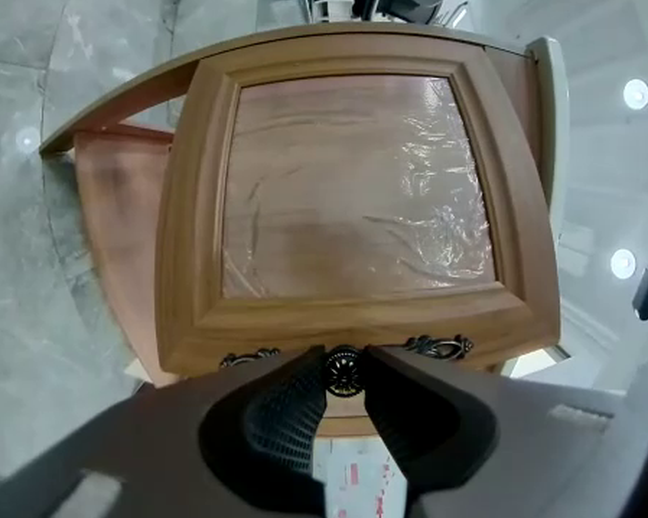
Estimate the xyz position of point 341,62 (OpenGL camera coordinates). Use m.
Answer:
(0.012, 0.169, -0.147)

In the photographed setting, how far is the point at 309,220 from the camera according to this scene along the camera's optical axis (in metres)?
0.148

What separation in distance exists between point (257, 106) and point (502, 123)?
20.8 cm

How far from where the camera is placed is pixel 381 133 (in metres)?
0.147

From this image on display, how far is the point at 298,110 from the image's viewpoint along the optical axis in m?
0.153

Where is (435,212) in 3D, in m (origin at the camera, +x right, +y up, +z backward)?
(0.078, 0.032, -0.140)

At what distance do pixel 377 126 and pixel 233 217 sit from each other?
12.9 cm

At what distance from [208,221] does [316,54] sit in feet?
0.561

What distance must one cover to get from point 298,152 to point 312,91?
5.9 cm

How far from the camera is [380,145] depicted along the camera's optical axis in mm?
147

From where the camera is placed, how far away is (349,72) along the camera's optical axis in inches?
5.83

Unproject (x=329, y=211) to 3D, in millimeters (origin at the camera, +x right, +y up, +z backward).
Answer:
(4, 33, -147)

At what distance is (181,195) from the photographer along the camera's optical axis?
152 millimetres

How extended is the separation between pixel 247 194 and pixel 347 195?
2.88 inches

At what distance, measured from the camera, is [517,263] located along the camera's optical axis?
122mm

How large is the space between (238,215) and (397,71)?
7.12 inches

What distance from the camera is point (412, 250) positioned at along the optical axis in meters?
0.139

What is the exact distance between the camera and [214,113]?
0.507 ft
